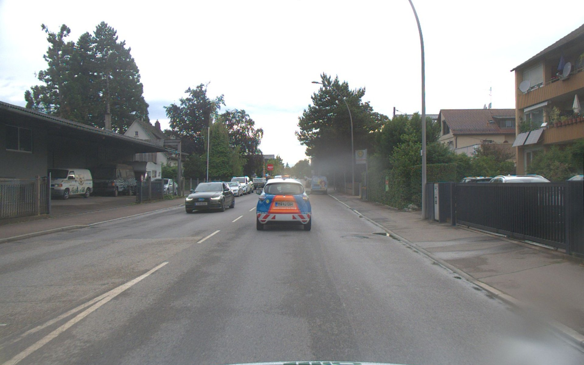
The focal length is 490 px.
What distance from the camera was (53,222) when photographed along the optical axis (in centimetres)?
1816

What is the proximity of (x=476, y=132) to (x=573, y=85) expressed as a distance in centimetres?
3233

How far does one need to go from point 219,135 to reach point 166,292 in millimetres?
57131

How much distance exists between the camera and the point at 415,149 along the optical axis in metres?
23.3

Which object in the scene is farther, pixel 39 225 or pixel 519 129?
pixel 519 129

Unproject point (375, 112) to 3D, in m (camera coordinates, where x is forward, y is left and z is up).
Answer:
(63.81, -10.20, 8.37)

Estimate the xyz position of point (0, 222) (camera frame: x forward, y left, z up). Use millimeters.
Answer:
(16299, 9832, -1370)

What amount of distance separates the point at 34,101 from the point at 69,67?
6163 millimetres

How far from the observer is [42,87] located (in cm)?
6633

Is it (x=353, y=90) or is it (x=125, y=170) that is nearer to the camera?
(x=125, y=170)

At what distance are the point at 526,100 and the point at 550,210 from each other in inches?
1104

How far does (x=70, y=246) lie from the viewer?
1180 cm

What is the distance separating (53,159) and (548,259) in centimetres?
3181

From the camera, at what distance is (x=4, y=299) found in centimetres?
645

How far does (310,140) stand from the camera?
5707cm

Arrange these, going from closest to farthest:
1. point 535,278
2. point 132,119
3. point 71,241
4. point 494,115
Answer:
point 535,278, point 71,241, point 494,115, point 132,119

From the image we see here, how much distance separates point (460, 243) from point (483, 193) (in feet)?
8.56

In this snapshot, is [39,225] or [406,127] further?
[406,127]

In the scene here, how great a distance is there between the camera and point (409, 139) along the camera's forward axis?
23.6 metres

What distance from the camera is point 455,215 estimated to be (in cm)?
1826

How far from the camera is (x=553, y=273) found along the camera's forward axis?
7.73 meters

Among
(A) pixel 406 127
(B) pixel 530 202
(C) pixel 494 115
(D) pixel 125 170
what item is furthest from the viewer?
(C) pixel 494 115

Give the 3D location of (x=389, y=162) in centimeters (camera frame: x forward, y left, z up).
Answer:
(2796, -526, 91)
